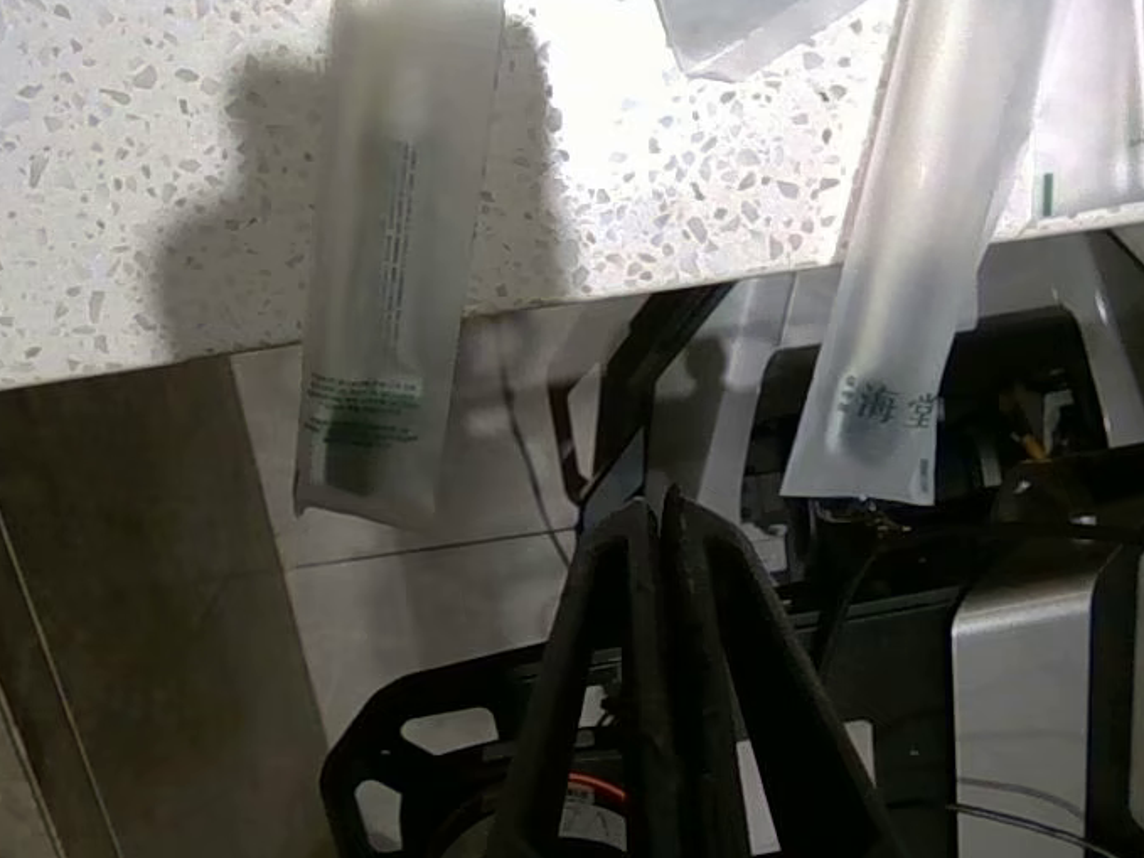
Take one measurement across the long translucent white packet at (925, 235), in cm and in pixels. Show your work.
Actual size ≈ 3.0 cm
Endpoints: (853, 217), (983, 251)
Apparent size = √((983 − 853)² + (251 − 217)²) = 134 px
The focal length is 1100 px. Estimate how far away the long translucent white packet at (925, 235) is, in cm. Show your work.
Depth = focal length × actual size ÷ apparent size = 1100 × 3.0 ÷ 134 = 24.6 cm
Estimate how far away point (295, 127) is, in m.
0.246
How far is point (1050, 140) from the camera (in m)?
0.248
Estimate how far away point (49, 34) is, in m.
0.235
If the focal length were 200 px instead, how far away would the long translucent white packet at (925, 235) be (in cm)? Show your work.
Depth = focal length × actual size ÷ apparent size = 200 × 3.0 ÷ 134 = 4.5 cm
